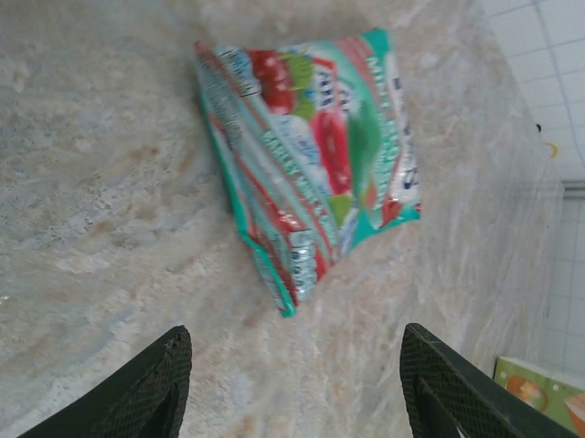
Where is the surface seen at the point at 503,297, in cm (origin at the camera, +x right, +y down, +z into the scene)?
(28.9, 10.5, 48.4)

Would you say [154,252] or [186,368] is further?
[154,252]

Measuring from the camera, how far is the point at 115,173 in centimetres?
14.0

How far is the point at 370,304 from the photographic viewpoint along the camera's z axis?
26.6 cm

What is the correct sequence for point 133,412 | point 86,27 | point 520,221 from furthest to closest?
point 520,221 → point 86,27 → point 133,412

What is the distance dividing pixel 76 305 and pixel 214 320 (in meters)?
0.06

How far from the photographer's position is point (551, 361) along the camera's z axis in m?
0.71

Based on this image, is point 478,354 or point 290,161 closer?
point 290,161

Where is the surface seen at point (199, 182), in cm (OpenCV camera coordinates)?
(-4.2, -1.7, 16.5)

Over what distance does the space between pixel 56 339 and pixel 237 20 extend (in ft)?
0.53

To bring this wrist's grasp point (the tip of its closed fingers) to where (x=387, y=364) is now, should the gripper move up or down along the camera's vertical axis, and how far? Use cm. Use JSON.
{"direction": "down", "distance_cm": 8.3}

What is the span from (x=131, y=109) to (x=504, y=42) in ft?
1.62

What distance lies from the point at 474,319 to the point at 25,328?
43.2 centimetres

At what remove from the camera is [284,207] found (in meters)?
0.17

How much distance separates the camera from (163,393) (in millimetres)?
76

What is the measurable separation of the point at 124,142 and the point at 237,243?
0.229 ft

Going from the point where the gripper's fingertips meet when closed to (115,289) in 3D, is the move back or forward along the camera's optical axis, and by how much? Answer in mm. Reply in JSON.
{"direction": "forward", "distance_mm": 47}

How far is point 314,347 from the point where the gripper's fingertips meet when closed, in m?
0.14

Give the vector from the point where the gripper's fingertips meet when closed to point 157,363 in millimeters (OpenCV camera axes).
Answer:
(-29, -4, -23)

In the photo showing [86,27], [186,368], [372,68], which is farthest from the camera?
[372,68]

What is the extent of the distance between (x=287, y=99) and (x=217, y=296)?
98 mm

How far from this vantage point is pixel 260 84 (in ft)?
0.50

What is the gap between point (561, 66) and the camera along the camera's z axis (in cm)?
46.9

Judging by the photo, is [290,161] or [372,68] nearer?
[290,161]

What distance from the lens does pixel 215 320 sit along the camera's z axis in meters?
0.17

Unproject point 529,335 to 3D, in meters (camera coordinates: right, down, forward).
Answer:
(0.401, 0.193, 0.596)

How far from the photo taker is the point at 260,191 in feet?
0.53
